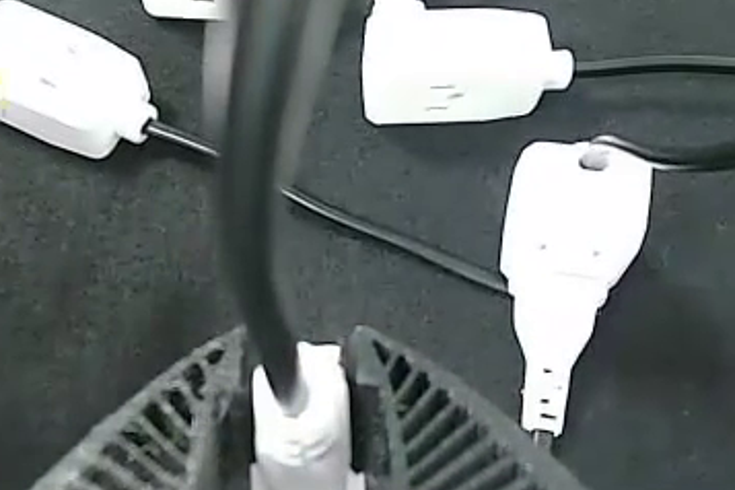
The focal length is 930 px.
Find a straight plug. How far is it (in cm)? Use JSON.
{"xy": [575, 239], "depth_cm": 20.7}
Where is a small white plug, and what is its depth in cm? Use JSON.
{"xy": [305, 466], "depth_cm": 12.3}
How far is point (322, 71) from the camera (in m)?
0.260
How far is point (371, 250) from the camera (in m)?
0.237
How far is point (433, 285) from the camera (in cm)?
23.3
